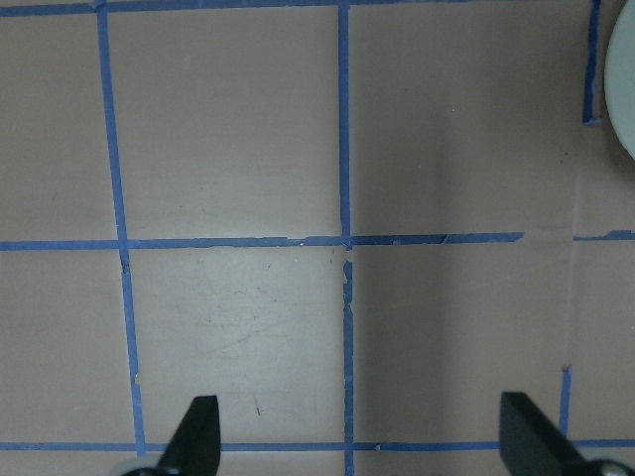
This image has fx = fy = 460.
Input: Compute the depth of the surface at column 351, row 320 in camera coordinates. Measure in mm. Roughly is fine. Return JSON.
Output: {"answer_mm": 493}
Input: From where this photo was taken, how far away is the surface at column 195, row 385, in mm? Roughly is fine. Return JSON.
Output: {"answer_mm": 510}
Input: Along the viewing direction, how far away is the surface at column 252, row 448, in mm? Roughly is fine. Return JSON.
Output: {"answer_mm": 521}
